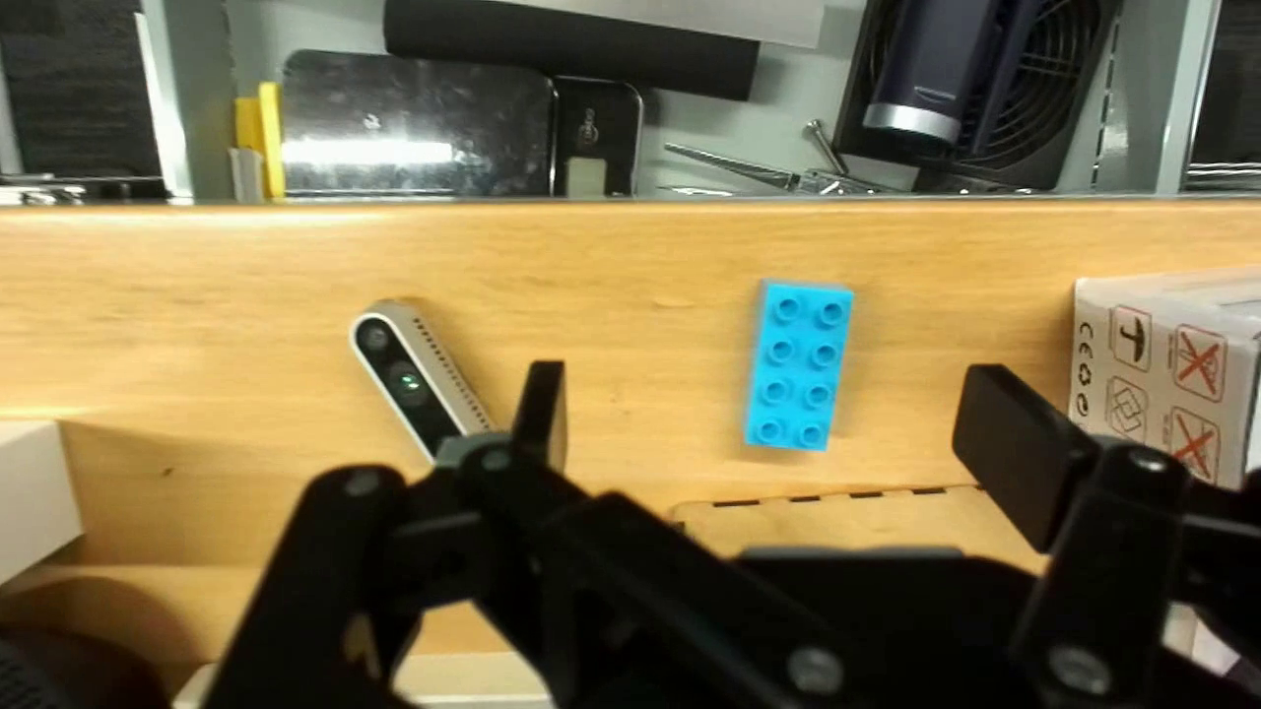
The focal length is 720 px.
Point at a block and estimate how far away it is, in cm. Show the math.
Location: (803, 308)
Edge pixels: (789, 448), (807, 284)
Span in pixels = √((807 - 789)² + (448 - 284)²) = 165 px
Physical span ≈ 7.1 cm
Distance = focal length · physical span / span in pixels = 720 · 7.1 / 165 = 31.0 cm
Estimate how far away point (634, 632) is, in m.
0.083
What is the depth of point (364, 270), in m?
0.308
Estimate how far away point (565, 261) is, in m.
0.309
